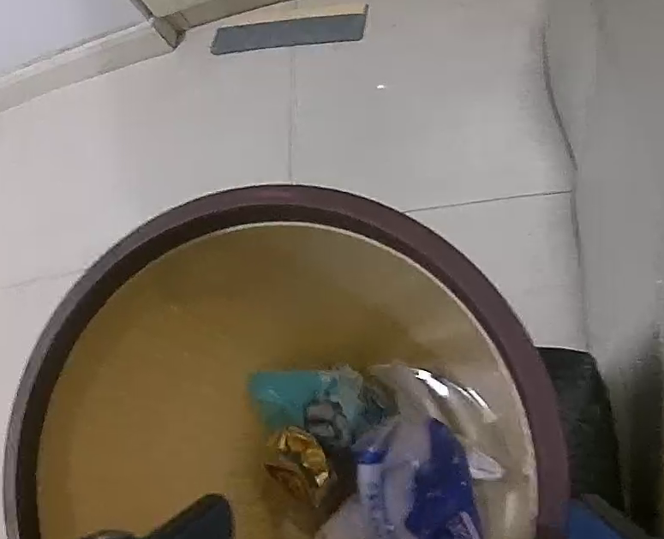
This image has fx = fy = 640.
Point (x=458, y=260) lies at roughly 22.6 cm from the camera.
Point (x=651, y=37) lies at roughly 26.0 cm from the camera.
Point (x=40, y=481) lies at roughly 26.3 cm from the camera.
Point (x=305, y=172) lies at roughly 83.5 cm from the camera.
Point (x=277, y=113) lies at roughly 87.8 cm from the camera.
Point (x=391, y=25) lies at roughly 86.4 cm from the camera.
